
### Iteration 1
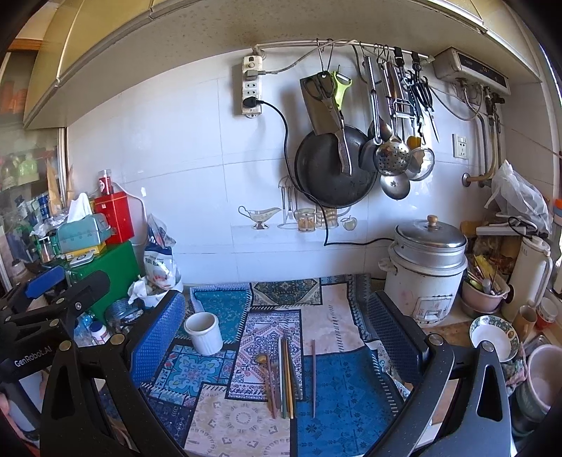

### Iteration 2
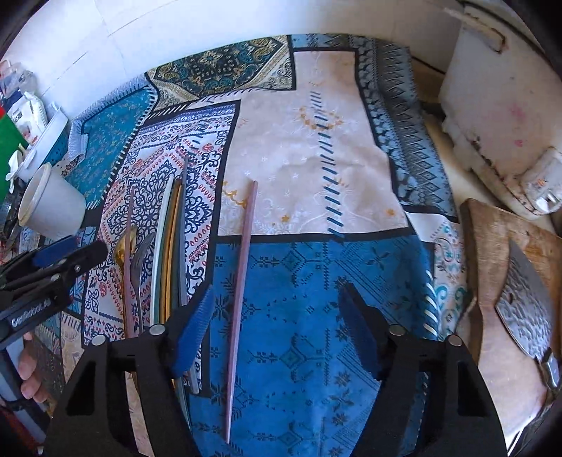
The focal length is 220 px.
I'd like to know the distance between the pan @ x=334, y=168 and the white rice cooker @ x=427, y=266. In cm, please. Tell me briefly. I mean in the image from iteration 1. Looks like 34.9 cm.

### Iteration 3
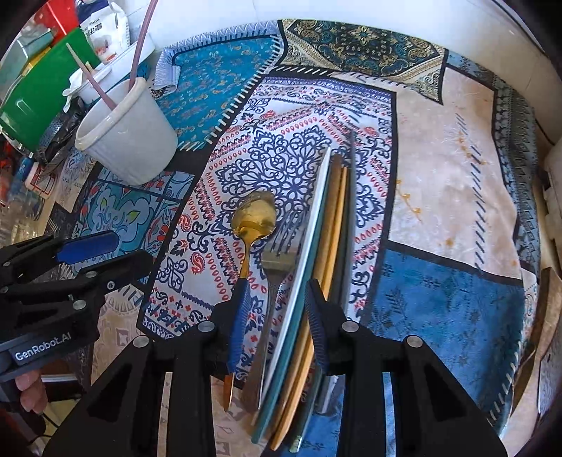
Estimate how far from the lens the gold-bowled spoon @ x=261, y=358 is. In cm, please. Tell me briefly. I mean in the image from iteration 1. Estimated at 48.8 cm.
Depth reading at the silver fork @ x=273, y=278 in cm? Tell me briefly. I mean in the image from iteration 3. 15.3 cm from the camera.
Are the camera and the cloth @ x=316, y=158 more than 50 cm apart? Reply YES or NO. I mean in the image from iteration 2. NO
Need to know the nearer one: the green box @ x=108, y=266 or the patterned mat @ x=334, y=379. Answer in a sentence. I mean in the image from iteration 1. The patterned mat is closest.
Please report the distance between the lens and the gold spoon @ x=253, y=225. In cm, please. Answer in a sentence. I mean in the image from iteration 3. I'd say 16.5 cm.
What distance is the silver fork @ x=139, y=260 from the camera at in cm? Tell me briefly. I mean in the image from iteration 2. Maybe 18.4 cm.
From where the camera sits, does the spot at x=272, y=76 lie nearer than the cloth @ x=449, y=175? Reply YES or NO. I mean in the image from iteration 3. NO
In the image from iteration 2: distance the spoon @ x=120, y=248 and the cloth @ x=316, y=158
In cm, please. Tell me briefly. Best guess: 22.3 cm.
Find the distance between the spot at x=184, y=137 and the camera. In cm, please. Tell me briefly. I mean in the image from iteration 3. Approximately 21.9 cm.
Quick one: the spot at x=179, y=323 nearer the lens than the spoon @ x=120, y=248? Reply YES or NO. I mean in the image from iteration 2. YES
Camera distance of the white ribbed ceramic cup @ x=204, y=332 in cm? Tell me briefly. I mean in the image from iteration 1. About 47.0 cm from the camera.
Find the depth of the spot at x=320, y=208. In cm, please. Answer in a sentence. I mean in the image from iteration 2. Its depth is about 18.3 cm.
